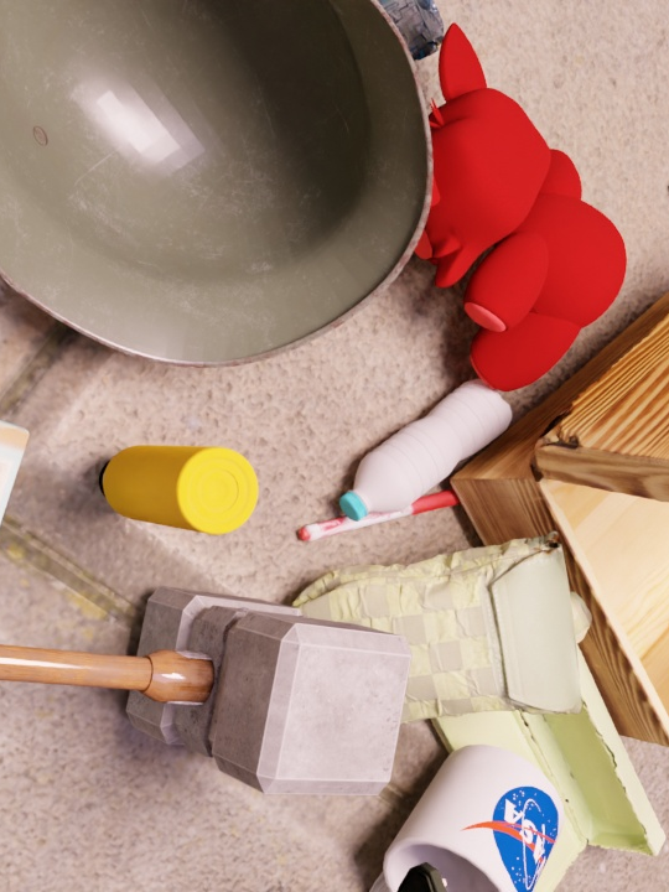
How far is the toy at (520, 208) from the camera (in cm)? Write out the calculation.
Edges: (441, 43), (615, 299)
Actual size ≈ 20.2 cm
Size in the image = √((615 - 441)² + (299 - 43)²) = 310 px
Focal length ≈ 1140 px
Depth = focal length × actual size / size in the image = 1140 × 20.2 / 310 = 74.3 cm
